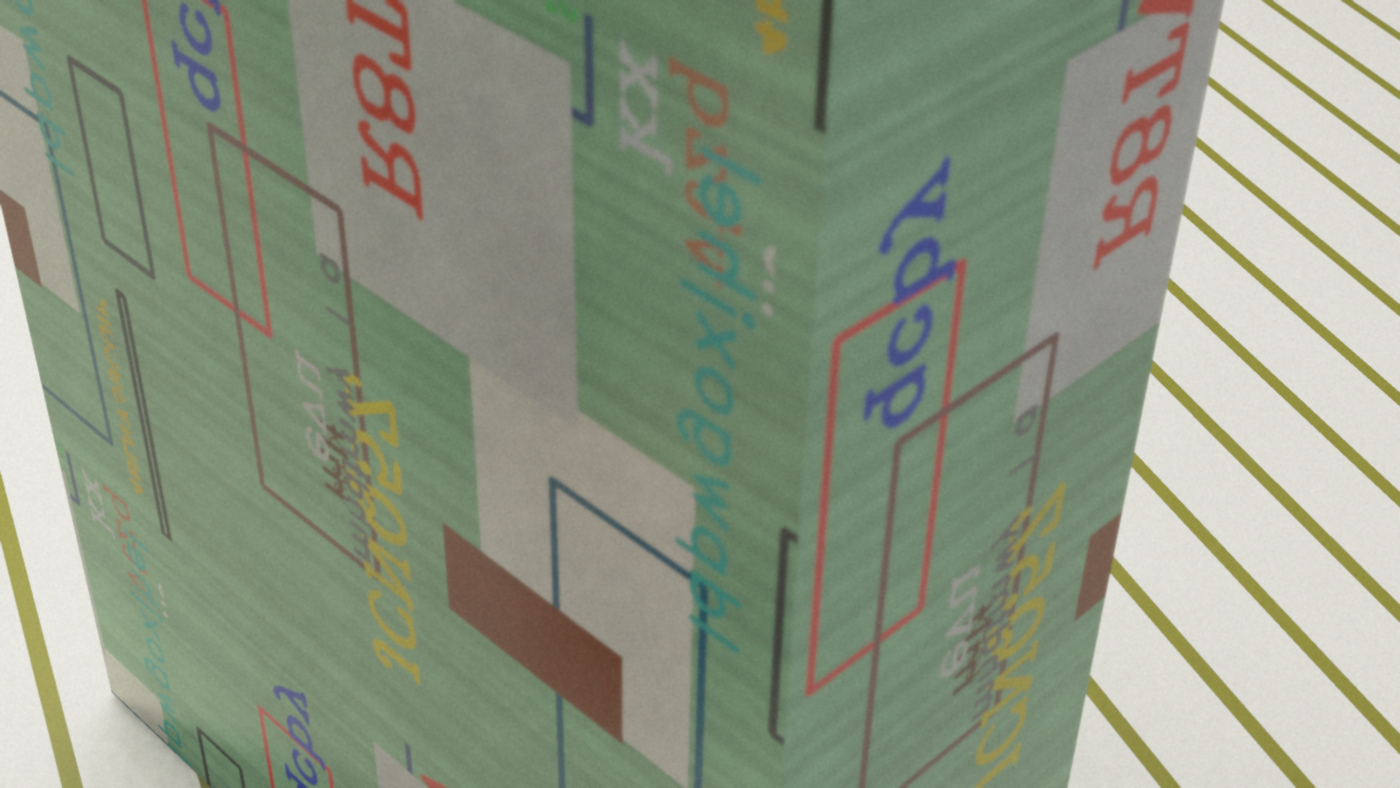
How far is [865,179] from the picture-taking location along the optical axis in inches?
6.55

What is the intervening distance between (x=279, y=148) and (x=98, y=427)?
95mm

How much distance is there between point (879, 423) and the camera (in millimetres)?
187

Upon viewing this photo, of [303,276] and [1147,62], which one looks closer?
[1147,62]

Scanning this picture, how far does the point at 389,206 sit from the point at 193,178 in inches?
1.65

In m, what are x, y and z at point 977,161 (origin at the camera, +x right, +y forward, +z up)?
(0.024, 0.178, 0.020)

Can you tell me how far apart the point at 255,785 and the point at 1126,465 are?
0.518ft

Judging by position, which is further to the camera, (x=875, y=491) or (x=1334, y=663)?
(x=1334, y=663)

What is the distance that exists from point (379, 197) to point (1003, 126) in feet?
0.229

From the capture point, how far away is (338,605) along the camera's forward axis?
0.267m

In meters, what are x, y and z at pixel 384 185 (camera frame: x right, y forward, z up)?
(-0.033, 0.211, 0.022)

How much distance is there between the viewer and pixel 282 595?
27.9 cm

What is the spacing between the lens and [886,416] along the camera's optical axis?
0.187 m

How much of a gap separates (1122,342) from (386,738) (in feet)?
0.385

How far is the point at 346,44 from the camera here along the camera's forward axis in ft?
0.672

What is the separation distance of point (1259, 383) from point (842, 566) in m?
0.261

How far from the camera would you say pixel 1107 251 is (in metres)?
0.205

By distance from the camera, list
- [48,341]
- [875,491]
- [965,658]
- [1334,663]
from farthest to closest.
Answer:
[1334,663] > [48,341] > [965,658] > [875,491]

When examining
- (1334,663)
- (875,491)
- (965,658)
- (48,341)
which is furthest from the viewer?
(1334,663)

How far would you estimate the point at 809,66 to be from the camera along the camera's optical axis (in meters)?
0.157

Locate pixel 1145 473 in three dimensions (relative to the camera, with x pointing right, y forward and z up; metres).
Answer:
(0.090, 0.408, -0.016)

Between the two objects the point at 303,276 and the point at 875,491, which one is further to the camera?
the point at 303,276

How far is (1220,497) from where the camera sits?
40.3cm
